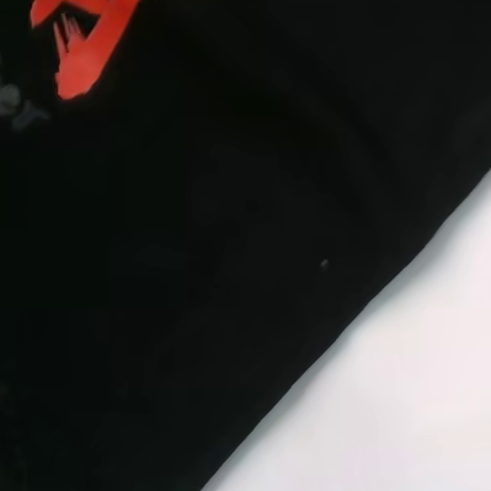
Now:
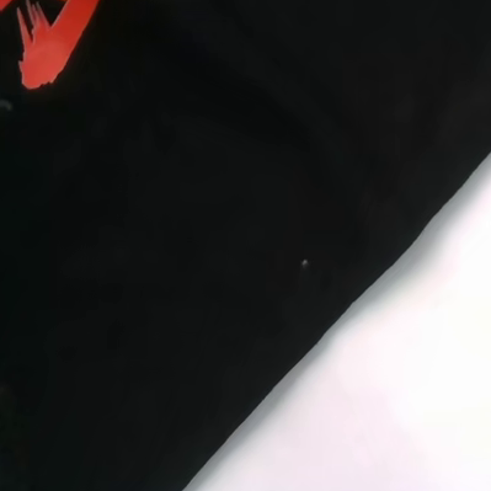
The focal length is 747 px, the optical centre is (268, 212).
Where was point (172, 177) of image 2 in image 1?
[199, 181]
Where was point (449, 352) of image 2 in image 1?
[464, 347]
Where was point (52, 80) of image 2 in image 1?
[86, 91]
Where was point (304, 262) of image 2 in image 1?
[323, 263]
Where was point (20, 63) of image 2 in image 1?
[56, 74]
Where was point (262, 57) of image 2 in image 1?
[284, 67]
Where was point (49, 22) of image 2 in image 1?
[84, 36]
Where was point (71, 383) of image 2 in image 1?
[103, 377]
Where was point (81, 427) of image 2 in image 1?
[112, 420]
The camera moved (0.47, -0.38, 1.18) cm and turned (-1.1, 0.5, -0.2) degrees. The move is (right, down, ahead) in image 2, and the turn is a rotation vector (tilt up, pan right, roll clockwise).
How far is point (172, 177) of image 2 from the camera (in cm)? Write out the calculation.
In image 1: (199, 181)
Lens distortion: small
Without the rotation = (199, 181) rotated by (1.1, -0.5, 0.2) degrees = (192, 166)
Disparity in x = 192 - 172 = 20 px
Pixels from centre = 192 - 268 = -76 px
Depth = (focal length × move right - pixels from centre × move ahead) / disparity = (747 × 0.47 - (-76) × 1.18) / 20 = (351.09 - (-89.68)) / 20 = 440.77 / 20 = 22.0 cm
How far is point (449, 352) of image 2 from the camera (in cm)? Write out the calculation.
In image 1: (464, 347)
Lens distortion: small
Without the rotation = (464, 347) rotated by (1.1, -0.5, 0.2) degrees = (456, 333)
Disparity in y = 333 - 352 = -19 px
Pixels from centre = 333 - 212 = 121 px
Depth = (focal length × move down - pixels from centre × move ahead) / disparity = (747 × (-0.38) - 121 × 1.18) / (-19) = (-283.86 - 142.78) / (-19) = -426.64 / (-19) = 22.5 cm
